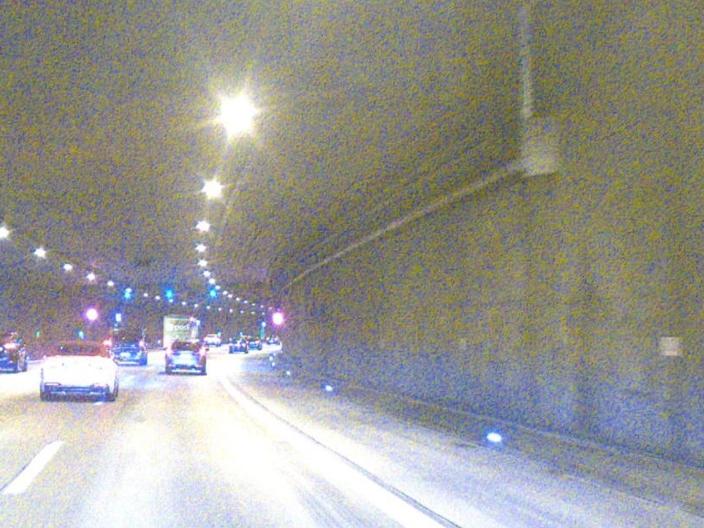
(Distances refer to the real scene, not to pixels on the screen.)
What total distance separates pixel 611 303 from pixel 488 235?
6.77 meters

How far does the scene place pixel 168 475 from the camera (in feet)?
49.5

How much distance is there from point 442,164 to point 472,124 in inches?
44.9

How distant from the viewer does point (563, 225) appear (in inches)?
816

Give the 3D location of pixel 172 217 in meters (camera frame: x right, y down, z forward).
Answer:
(-5.62, -1.40, 43.04)

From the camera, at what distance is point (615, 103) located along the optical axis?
18.3m

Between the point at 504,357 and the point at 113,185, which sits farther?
the point at 113,185

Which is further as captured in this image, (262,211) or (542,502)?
(262,211)

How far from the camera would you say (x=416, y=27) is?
21888mm

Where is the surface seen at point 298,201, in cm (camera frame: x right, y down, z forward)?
(-152, -169, 3936)

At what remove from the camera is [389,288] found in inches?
1413

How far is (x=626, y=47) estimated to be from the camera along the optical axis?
17944 millimetres

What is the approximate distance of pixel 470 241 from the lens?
2662cm

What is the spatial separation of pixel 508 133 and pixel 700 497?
10.1 meters

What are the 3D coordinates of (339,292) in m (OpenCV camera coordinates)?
(-0.44, 0.90, 46.69)

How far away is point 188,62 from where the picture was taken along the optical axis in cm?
2144

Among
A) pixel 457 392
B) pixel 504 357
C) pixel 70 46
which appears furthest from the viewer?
pixel 457 392

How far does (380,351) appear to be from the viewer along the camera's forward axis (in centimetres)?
3768

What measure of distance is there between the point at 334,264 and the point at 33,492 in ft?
115

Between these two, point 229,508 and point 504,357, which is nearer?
point 229,508

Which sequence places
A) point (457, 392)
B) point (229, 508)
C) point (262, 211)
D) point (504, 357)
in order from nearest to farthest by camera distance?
point (229, 508)
point (504, 357)
point (457, 392)
point (262, 211)

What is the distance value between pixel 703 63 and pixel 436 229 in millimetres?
14387

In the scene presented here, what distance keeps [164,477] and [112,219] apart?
29.0 m
